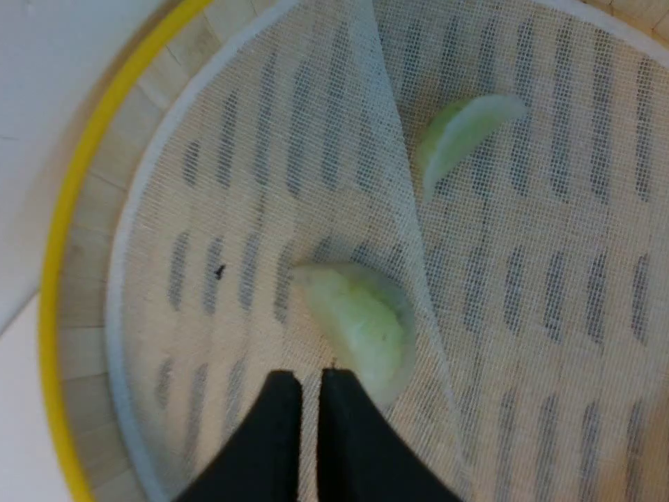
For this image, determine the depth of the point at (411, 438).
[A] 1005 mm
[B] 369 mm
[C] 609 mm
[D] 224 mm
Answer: D
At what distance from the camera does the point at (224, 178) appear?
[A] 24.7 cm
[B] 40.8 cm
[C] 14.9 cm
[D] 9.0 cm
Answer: A
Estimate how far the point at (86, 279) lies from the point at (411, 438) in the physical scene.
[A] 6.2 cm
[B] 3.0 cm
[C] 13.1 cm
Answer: C
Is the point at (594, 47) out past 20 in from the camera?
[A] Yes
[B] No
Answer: B
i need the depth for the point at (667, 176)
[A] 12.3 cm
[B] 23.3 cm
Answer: B
